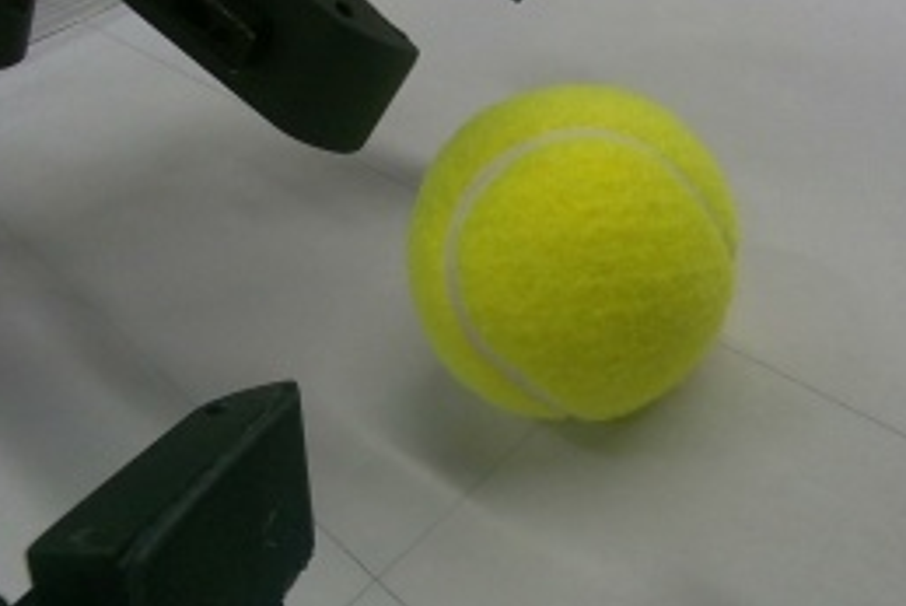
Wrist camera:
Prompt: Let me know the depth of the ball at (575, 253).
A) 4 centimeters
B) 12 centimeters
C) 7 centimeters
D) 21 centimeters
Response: B

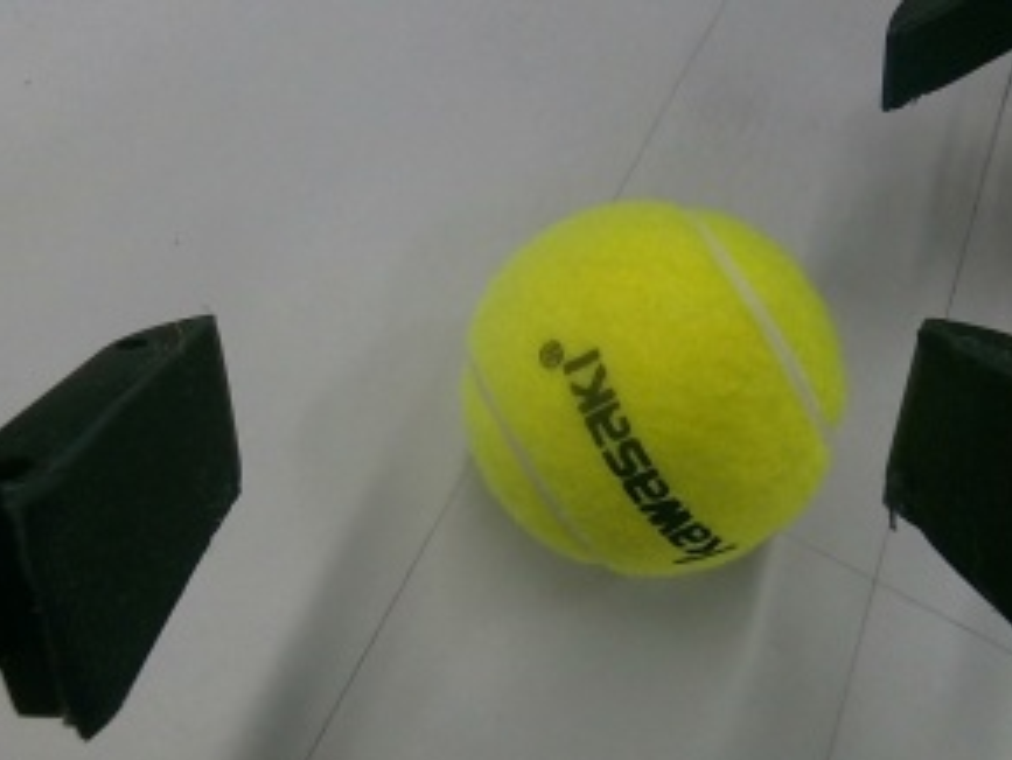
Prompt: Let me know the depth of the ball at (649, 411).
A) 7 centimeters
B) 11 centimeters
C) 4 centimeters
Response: B

